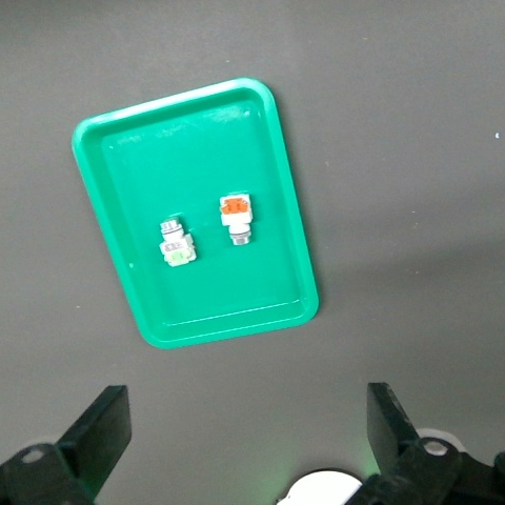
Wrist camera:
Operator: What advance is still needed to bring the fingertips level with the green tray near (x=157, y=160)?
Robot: It's 39.0 cm.
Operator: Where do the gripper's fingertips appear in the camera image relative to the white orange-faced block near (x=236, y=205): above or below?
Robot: In the camera image, the gripper's fingertips are below the white orange-faced block near (x=236, y=205).
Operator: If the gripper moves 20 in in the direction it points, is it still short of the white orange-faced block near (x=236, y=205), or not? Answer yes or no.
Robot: no
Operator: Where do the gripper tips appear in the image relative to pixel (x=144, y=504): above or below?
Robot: The gripper tips appear above pixel (x=144, y=504) in the image.
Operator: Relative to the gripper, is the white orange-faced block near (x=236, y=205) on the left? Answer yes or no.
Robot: yes
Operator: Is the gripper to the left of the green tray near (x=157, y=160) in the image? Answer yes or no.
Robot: no
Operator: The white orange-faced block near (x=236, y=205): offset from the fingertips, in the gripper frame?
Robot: Move 4.1 cm to the left, 9.6 cm up and 36.9 cm forward.
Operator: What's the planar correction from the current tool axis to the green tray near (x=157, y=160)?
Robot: Aligning the claw with the green tray near (x=157, y=160) in the end effector's frame takes 14.7 cm to the left and 15.7 cm up.
